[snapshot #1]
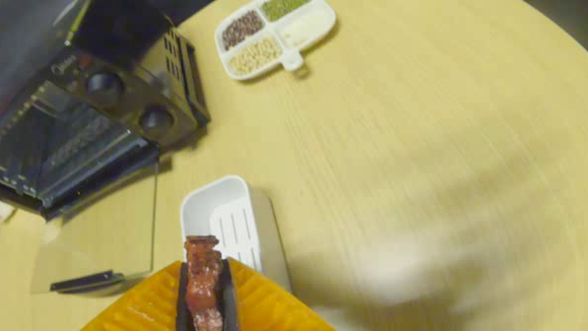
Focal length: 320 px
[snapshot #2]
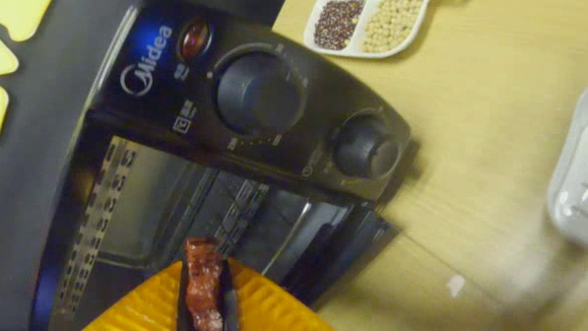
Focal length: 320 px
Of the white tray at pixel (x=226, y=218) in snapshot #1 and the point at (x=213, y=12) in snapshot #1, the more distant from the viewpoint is the point at (x=213, y=12) in snapshot #1.
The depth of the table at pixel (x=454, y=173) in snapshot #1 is 23 cm.
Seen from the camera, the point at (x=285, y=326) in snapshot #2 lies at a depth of 9 cm.
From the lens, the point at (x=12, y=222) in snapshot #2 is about 42 cm away.
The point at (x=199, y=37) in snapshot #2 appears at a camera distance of 10 cm.
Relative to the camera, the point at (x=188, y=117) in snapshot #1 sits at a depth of 33 cm.
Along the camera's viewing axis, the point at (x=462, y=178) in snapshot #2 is 19 cm out.
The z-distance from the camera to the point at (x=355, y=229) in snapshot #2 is 20 cm.
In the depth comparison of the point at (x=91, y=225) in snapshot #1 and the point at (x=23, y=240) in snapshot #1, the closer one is the point at (x=91, y=225) in snapshot #1.
